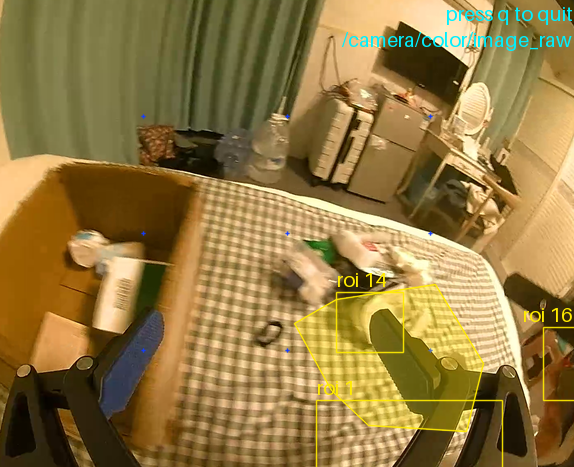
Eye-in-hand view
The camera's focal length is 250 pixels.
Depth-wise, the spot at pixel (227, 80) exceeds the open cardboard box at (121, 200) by 134.5 centimeters.
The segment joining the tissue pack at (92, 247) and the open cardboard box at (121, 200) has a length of 7.9 centimeters.
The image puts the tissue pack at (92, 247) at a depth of 26.4 centimeters.
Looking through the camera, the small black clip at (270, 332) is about 31.6 centimeters away.
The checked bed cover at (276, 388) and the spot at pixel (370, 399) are 13.4 centimeters apart.
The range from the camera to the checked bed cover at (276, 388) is 26.4 centimeters.
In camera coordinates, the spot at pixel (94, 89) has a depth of 64.0 centimeters.
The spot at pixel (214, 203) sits 43.6 centimeters from the camera.
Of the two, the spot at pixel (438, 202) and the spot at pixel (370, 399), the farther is the spot at pixel (438, 202).
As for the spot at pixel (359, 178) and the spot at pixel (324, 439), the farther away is the spot at pixel (359, 178).
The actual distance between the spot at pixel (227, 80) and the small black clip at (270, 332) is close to 187.4 centimeters.
